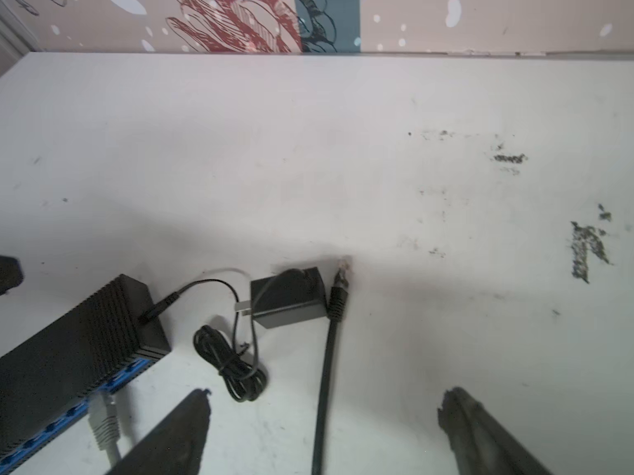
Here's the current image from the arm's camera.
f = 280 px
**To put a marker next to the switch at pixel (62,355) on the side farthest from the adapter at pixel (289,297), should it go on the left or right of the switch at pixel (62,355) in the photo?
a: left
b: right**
a

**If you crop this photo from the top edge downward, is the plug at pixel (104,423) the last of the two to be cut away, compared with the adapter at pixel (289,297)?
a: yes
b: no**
a

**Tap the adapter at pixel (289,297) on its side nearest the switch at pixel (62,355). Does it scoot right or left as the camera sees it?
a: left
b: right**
b

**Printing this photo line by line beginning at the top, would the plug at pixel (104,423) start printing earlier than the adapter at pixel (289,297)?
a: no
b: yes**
a

